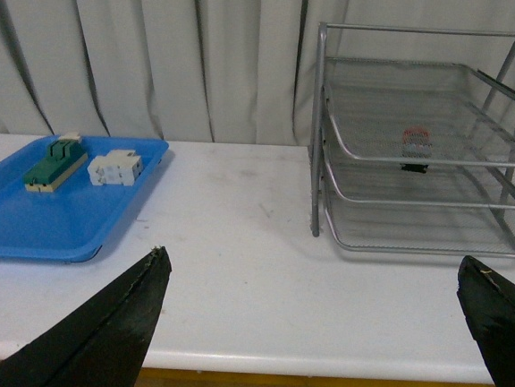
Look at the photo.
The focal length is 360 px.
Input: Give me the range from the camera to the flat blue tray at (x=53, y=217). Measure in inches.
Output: 20.6 in
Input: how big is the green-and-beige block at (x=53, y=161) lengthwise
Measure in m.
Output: 0.123 m
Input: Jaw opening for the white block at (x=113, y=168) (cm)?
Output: 8.5 cm
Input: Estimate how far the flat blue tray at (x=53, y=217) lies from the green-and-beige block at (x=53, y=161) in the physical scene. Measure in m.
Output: 0.128 m
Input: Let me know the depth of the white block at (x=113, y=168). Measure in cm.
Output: 58.3 cm
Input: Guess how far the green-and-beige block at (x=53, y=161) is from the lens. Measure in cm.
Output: 60.4 cm
